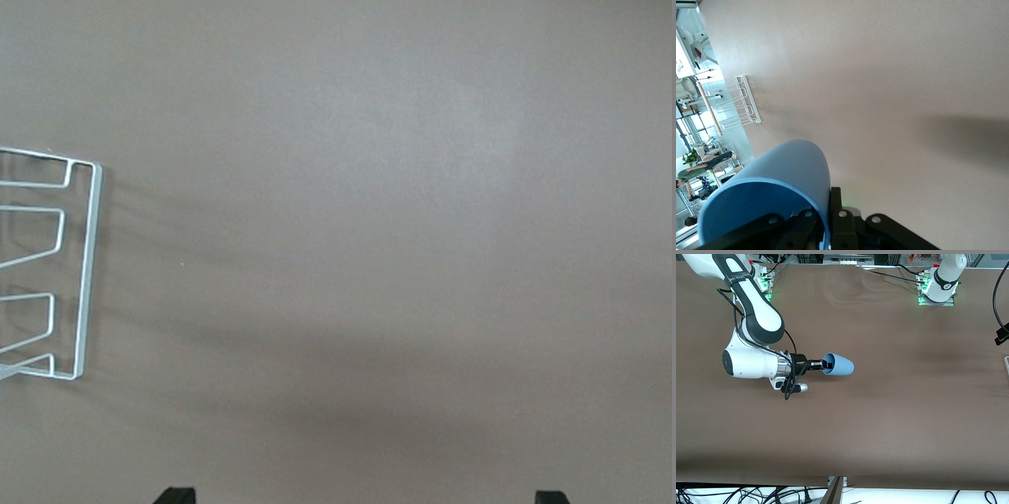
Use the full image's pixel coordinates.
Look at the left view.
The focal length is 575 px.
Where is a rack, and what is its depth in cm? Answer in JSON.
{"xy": [16, 271], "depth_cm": 59.0}
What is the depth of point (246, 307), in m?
0.594
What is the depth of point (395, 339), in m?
0.596
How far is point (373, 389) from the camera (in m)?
0.603
